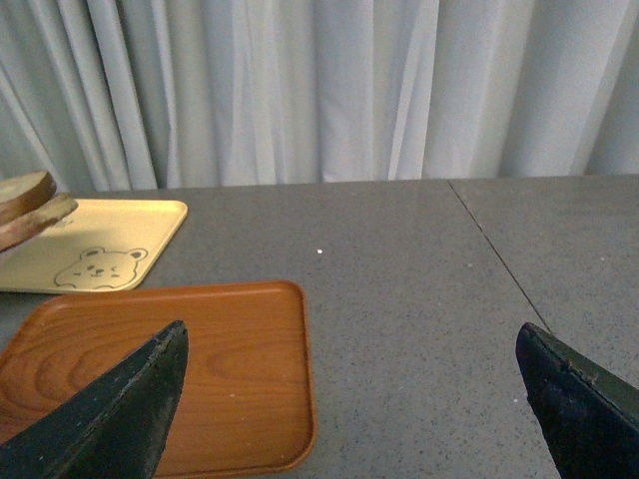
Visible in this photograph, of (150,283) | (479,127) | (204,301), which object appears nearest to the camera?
(204,301)

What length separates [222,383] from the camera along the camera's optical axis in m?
0.365

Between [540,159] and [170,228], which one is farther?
[540,159]

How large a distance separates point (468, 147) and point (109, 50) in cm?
58.9

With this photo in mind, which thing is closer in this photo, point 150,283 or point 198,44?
point 150,283

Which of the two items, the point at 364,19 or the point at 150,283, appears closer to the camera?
the point at 150,283

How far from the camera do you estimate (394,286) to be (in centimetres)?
48.0

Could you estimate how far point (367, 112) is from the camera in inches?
24.94

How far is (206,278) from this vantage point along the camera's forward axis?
1.631 feet

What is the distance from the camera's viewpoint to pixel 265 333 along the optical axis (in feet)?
1.366

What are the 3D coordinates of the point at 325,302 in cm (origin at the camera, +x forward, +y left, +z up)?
(45.8, -0.7, -6.7)

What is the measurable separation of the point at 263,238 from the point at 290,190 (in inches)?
6.20

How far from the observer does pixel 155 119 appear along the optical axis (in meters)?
0.660

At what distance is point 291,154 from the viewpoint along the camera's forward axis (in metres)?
0.705

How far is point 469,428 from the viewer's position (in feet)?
1.079

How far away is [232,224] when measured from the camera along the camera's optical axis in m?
0.609

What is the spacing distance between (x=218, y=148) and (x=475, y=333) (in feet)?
1.675

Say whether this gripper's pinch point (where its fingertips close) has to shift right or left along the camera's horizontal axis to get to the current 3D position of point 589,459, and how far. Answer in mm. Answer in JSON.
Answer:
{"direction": "right", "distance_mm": 44}

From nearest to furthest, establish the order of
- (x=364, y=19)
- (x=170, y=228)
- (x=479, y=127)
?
(x=364, y=19)
(x=170, y=228)
(x=479, y=127)

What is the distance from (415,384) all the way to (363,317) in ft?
0.315

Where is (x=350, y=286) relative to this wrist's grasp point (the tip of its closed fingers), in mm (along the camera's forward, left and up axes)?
(381, -30, -29)

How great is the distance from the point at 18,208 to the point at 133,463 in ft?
1.271

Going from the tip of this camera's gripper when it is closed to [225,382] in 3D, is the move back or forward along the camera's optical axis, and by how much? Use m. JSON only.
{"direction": "forward", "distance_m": 0.266}

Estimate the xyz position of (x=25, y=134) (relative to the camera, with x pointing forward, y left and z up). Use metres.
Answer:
(0.650, 0.486, 0.182)

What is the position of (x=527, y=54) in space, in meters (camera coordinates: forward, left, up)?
(0.644, -0.339, 0.311)

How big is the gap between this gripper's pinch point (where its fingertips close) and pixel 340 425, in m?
0.265

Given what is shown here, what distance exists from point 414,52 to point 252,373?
1.631 ft
